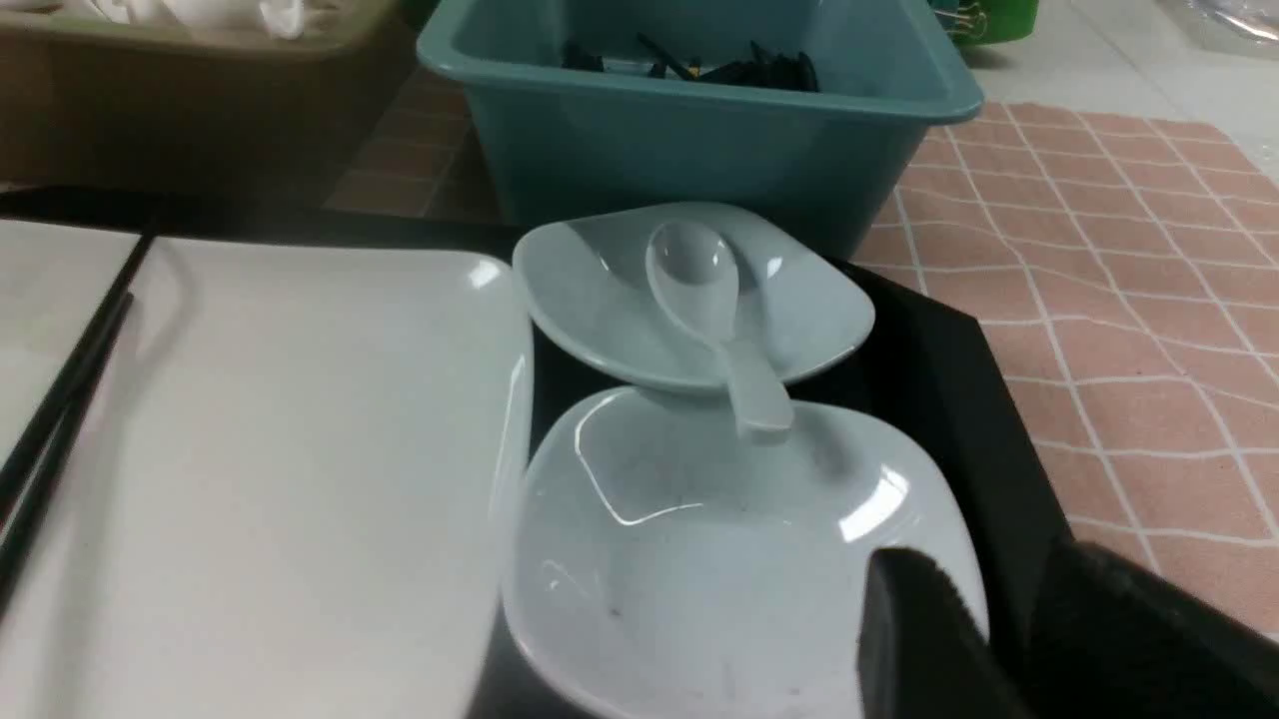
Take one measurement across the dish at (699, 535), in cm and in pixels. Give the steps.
Physical size ≈ 13.4 cm
Edges: (513, 553), (974, 553)
Apparent size = 974 - 513 = 461 px
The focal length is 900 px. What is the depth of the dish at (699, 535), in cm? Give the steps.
Distance = focal length · physical size / apparent size = 900 · 13.4 / 461 = 26.2 cm
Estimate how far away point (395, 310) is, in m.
0.350
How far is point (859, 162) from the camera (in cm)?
38.5
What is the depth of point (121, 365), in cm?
32.1
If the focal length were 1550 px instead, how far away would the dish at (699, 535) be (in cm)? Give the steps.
Distance = focal length · physical size / apparent size = 1550 · 13.4 / 461 = 45.1 cm
